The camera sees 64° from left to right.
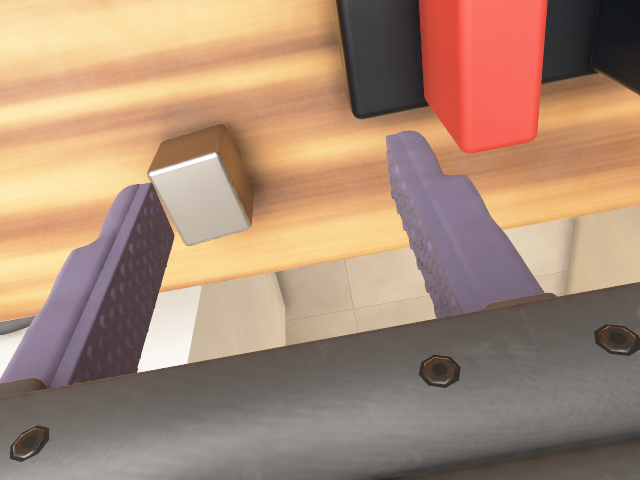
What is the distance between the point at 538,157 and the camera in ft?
1.021

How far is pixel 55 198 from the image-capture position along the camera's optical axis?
30.4 centimetres

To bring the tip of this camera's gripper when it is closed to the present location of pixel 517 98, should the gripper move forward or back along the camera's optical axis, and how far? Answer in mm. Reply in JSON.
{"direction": "forward", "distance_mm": 32}

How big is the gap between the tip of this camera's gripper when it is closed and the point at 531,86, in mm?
102

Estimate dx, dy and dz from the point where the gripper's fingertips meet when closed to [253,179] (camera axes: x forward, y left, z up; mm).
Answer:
(155, 27, 21)

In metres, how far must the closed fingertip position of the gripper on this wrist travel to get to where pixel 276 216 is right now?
0.171

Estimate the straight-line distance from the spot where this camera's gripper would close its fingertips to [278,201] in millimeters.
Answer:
165

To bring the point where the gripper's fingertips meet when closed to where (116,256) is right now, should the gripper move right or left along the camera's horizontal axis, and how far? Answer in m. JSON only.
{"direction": "left", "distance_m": 0.034}

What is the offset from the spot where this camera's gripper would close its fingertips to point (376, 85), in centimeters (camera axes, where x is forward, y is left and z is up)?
(9.2, -4.0, 5.8)

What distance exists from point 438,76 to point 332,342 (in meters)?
0.171

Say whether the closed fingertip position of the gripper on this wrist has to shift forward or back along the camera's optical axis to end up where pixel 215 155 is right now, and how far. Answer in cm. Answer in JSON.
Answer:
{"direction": "forward", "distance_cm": 10.2}

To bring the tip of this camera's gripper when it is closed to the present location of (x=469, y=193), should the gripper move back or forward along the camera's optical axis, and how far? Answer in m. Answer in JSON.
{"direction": "back", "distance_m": 0.040}

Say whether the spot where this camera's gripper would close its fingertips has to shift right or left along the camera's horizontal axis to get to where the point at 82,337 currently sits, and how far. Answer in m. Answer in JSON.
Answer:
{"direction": "left", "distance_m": 0.032}

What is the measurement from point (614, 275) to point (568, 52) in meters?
1.197

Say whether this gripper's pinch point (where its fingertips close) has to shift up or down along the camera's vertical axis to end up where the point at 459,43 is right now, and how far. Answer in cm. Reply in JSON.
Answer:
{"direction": "up", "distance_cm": 5.2}

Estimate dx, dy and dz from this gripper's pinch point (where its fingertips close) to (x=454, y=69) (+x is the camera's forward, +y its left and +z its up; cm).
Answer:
(3.3, -6.2, 4.6)

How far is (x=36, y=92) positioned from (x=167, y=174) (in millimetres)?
86

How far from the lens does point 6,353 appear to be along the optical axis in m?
0.664

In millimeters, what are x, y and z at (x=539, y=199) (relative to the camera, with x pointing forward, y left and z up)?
(329, -142, 26)

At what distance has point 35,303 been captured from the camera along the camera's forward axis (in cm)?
34.8
